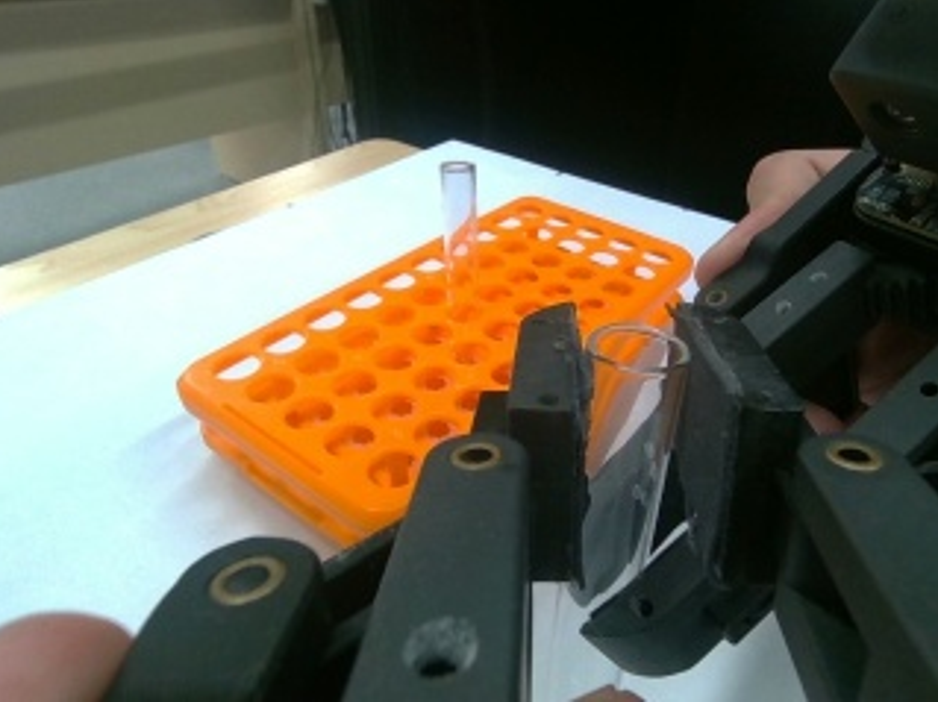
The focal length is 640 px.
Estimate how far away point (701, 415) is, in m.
0.090
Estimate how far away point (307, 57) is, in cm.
168.4
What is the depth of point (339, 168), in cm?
60.1
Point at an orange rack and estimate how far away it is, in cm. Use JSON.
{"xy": [324, 400], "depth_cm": 24.7}
